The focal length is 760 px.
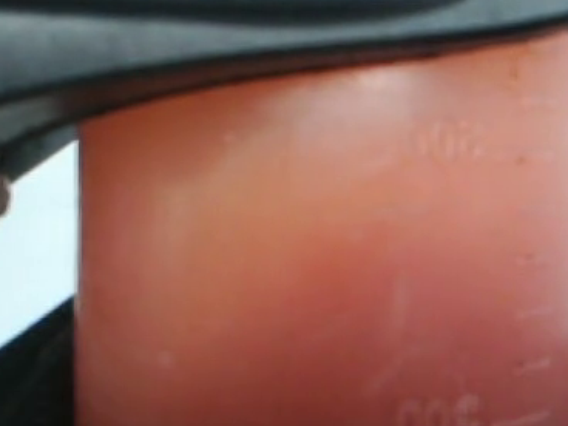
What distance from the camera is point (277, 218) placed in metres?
0.075

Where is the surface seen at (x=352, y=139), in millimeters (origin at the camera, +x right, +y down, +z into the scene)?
(7, -7, 75)

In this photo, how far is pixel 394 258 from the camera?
0.076m

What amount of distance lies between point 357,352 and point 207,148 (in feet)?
0.083

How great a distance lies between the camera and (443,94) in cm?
7.5

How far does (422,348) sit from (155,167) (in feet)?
0.108

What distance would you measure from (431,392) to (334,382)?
0.034ft

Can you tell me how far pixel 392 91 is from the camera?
74 millimetres

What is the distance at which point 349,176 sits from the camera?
75 millimetres

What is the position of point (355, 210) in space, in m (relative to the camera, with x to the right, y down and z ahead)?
(0.007, 0.000, 0.075)

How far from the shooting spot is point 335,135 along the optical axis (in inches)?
2.93

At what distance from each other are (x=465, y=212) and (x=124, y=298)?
0.037 m

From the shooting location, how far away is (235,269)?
0.251 ft

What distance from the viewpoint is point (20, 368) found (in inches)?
3.54
